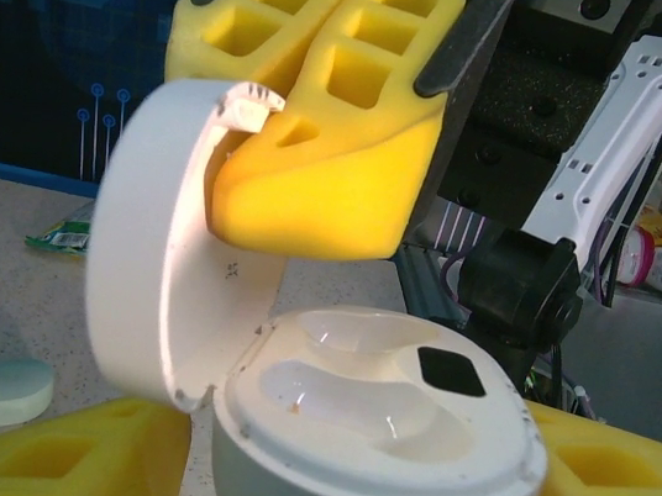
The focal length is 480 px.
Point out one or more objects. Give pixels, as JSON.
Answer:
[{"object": "charging case", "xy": [381, 438]}]

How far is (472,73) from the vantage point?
8.3 centimetres

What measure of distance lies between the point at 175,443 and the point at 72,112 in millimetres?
707

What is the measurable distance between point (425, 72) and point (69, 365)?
0.366 m

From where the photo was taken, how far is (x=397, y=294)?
22.56 inches

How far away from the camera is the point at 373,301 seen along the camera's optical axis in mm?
545

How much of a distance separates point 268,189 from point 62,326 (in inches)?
15.45

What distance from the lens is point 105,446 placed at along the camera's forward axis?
0.209 ft

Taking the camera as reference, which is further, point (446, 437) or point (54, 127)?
point (54, 127)

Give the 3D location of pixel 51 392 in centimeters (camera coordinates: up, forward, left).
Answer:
(-9.5, 30.9, 18.3)

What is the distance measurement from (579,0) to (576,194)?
11.39 inches

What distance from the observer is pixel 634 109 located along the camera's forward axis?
37.3 cm

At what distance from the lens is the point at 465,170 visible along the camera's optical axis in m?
0.136

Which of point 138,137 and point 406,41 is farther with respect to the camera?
point 406,41

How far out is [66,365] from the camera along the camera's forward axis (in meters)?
0.352

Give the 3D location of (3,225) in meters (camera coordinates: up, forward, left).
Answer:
(0.025, 0.514, 0.361)

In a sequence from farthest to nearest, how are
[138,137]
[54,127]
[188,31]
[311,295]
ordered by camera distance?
[54,127] → [311,295] → [188,31] → [138,137]

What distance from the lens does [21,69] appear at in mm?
634
